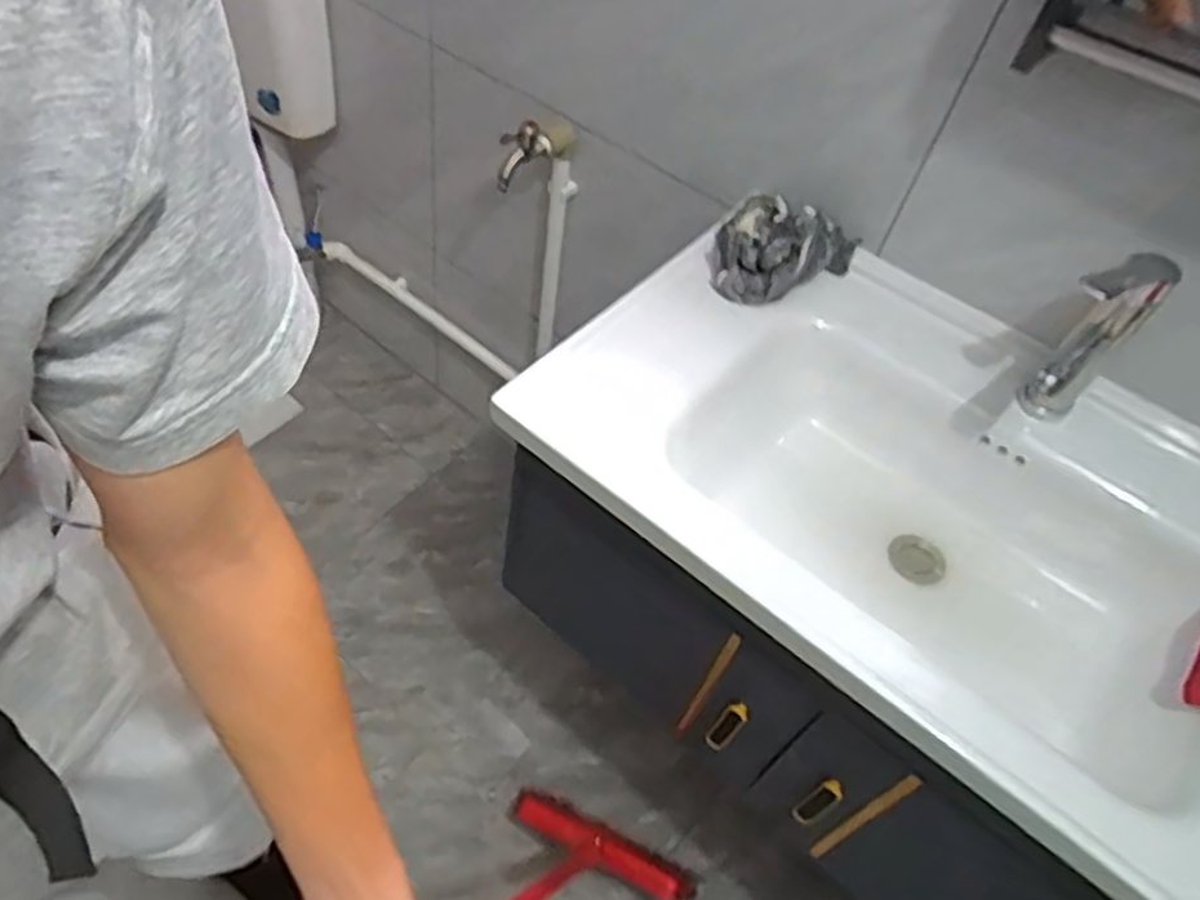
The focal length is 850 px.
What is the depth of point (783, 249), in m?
0.94
